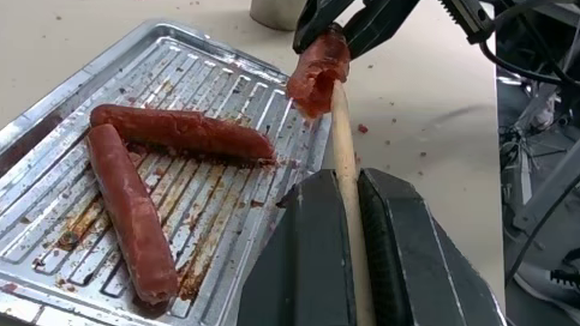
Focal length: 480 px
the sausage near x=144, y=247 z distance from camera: 176mm.
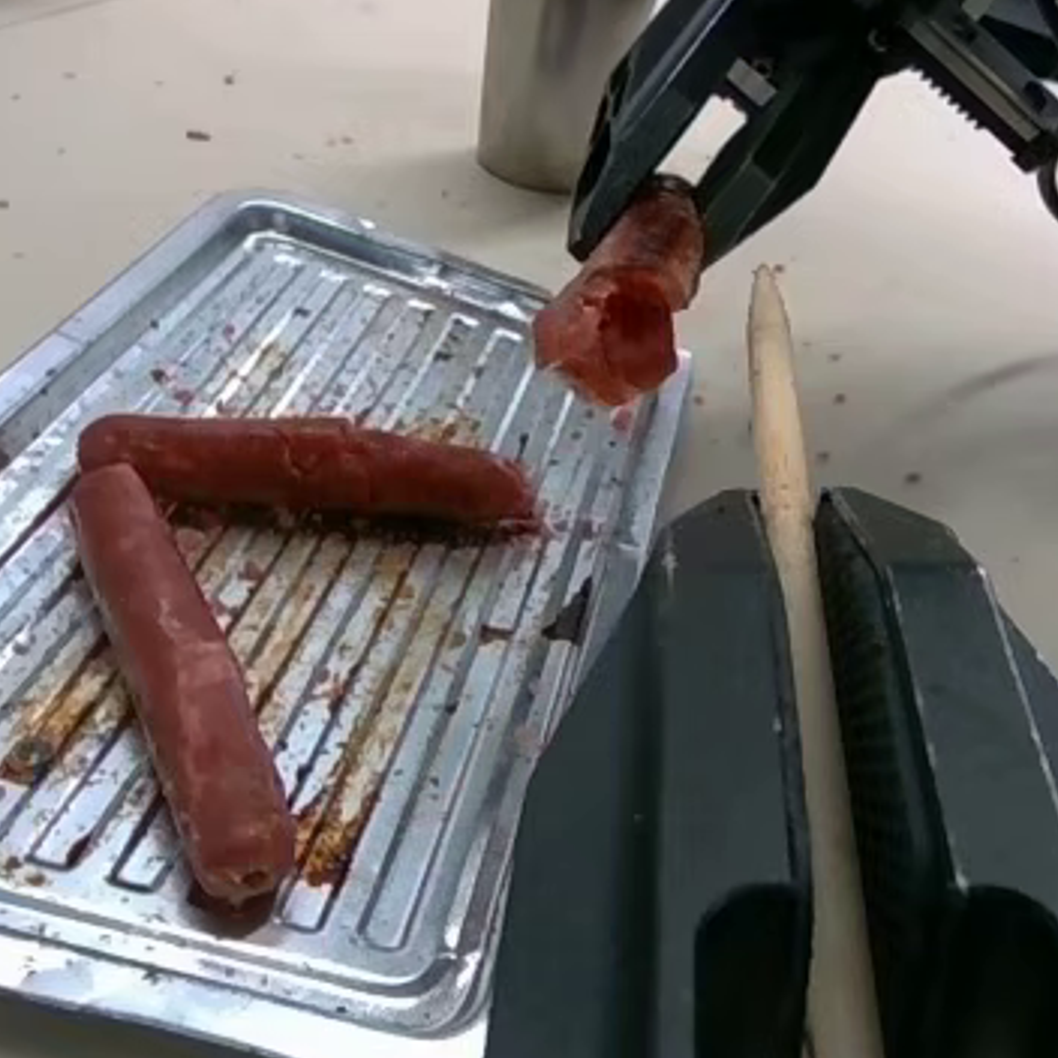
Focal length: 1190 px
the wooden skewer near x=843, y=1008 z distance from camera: 67mm.
